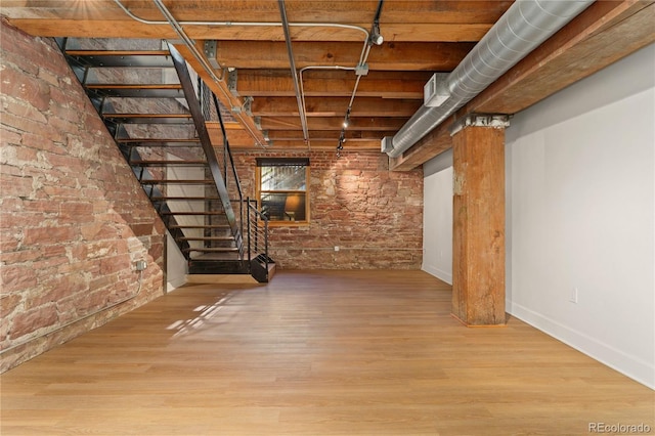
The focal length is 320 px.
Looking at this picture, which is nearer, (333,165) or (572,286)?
(572,286)

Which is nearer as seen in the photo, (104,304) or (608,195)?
(608,195)

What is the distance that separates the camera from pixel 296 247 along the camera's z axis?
6832 mm

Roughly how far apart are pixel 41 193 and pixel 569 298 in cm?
457

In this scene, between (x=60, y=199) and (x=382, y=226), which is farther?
(x=382, y=226)

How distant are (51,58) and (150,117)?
91cm

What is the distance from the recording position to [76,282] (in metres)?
3.01

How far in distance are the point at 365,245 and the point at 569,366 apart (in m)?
4.53

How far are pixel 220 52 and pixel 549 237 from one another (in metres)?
3.47

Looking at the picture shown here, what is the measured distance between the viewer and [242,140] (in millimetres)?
6008

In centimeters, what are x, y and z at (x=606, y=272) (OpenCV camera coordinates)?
(216, 42, 252)

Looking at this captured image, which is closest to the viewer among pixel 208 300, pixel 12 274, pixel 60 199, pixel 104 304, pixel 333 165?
pixel 12 274

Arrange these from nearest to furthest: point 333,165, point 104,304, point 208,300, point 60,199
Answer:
1. point 60,199
2. point 104,304
3. point 208,300
4. point 333,165

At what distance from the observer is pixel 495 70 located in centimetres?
232

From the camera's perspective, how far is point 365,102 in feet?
13.6

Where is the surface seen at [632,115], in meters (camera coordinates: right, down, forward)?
(2.19, -0.74, 2.32)

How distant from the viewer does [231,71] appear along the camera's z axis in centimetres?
333

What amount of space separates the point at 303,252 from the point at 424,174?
3.04m

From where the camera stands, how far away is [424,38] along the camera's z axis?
2.41 m

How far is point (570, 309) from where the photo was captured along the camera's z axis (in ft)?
9.41

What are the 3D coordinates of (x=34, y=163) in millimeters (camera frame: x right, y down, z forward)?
(-2334, -436, 2582)

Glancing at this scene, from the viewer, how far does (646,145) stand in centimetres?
223

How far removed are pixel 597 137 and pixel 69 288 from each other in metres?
4.69
